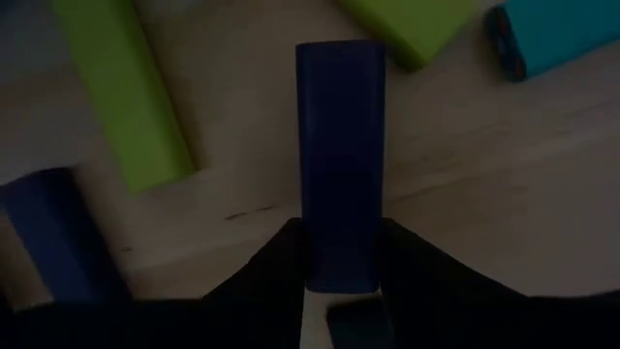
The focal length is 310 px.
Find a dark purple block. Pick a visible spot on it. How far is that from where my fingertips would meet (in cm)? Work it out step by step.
Where the fingertips would meet: pixel (341, 232), depth ~ 11.0 cm
Dark purple block: pixel (338, 154), depth ~ 8.9 cm
Forward = object depth - fingertip depth = 8.9 - 11.0 = -2.1 cm
Right of the fingertips ~ -0.3 cm
Down from the fingertips ~ -2.5 cm
Straight-line distance = sqrt(forward**2 + right**2 + down**2) = sqrt((-2.1)**2 + (-0.3)**2 + (-2.5)**2) = 3.3 cm
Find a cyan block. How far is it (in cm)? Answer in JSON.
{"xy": [552, 39], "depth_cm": 9.7}
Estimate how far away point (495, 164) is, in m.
0.122
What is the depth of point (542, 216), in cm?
12.5
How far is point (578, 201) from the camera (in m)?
0.122
